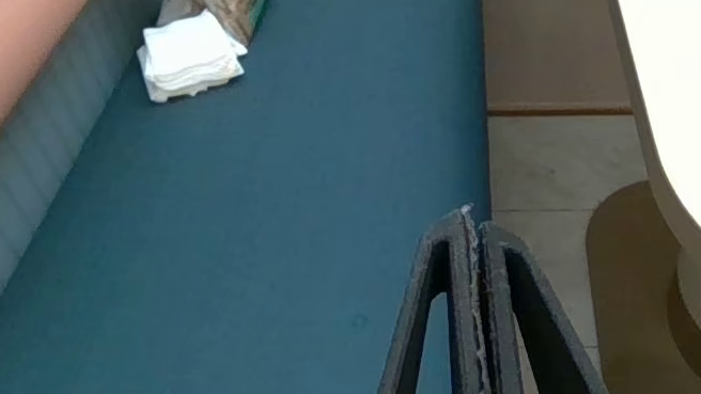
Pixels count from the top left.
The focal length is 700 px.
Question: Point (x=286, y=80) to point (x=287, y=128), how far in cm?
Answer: 9.7 cm

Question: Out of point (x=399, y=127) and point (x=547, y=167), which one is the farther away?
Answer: Point (x=547, y=167)

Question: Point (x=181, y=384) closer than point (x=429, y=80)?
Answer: Yes

